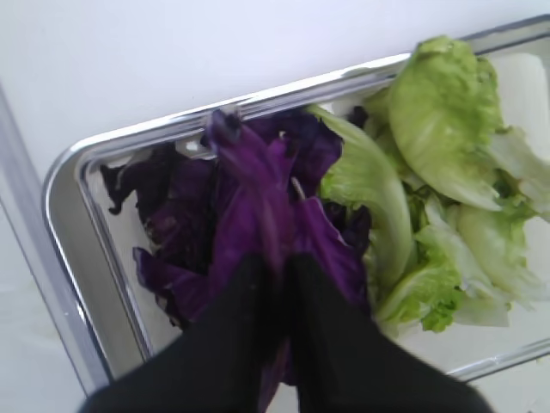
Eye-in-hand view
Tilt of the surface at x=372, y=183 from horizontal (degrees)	34 degrees
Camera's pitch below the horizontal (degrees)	74 degrees
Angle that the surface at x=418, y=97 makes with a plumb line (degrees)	38 degrees
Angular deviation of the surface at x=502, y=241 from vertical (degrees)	83 degrees
